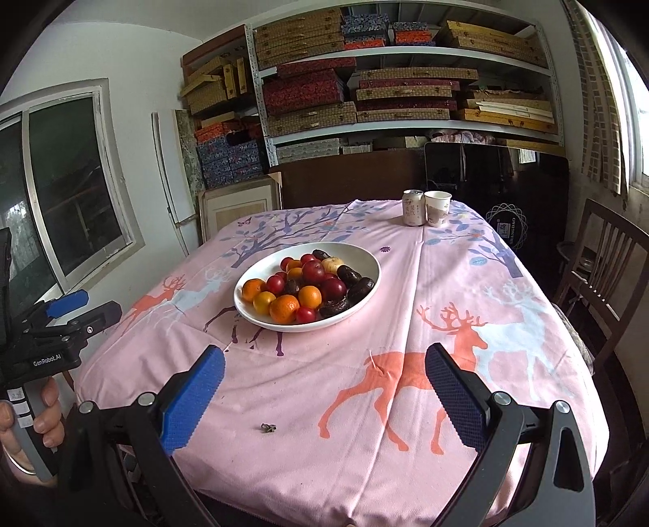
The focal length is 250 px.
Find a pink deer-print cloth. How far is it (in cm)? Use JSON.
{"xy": [366, 447], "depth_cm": 19.2}
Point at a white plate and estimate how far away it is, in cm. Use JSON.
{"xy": [355, 257], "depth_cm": 48.1}
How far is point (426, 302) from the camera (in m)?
0.367
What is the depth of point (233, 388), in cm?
28.0
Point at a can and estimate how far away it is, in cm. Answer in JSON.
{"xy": [413, 202], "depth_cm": 60.3}
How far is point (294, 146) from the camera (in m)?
1.392
